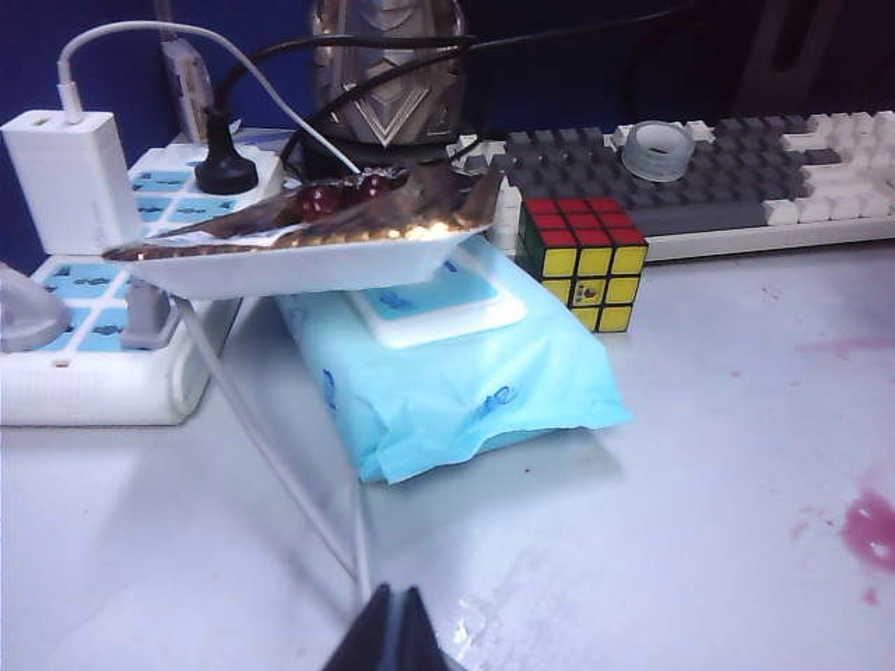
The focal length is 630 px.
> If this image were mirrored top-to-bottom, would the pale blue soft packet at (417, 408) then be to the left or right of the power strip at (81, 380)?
right
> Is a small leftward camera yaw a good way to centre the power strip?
yes
